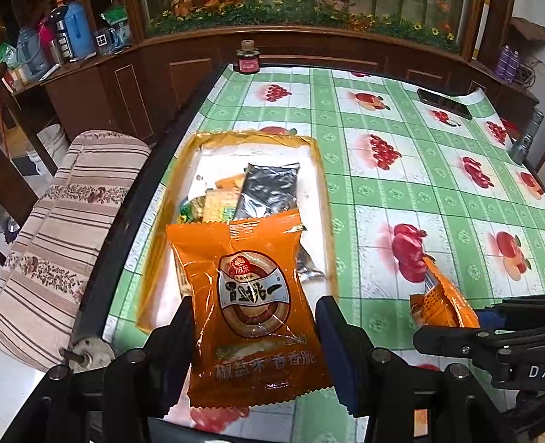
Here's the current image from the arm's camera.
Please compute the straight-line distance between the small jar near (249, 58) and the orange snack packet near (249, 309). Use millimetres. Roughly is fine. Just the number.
668
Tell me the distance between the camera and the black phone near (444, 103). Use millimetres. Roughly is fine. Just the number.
582
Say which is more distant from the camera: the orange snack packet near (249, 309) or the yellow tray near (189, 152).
yellow tray
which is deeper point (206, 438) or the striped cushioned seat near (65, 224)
striped cushioned seat near (65, 224)
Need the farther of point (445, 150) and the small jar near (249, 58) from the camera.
small jar near (249, 58)
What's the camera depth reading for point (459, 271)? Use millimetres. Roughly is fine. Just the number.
296
